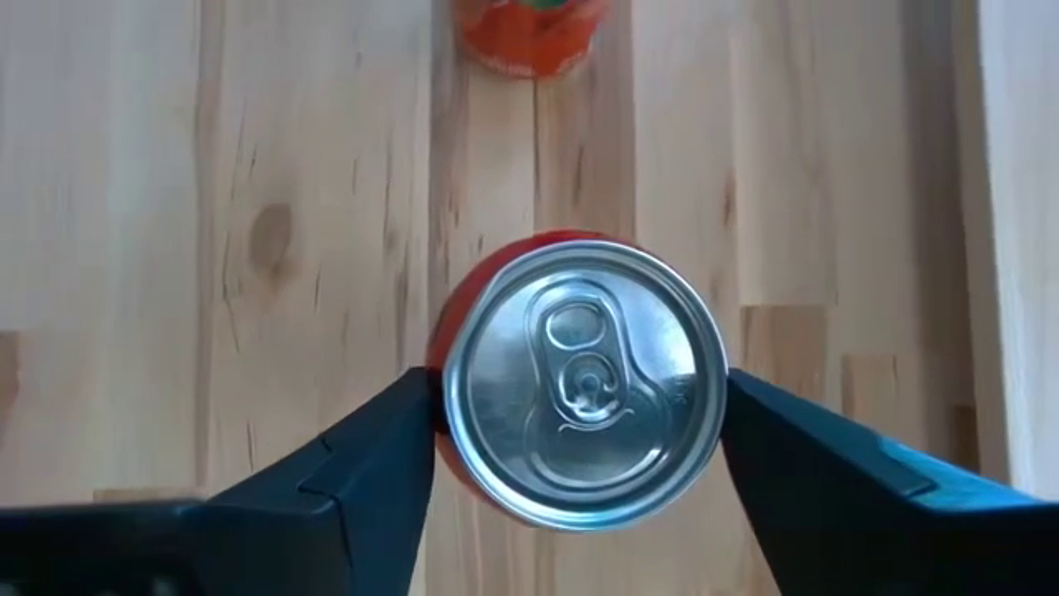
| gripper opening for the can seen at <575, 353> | 0.05 m |
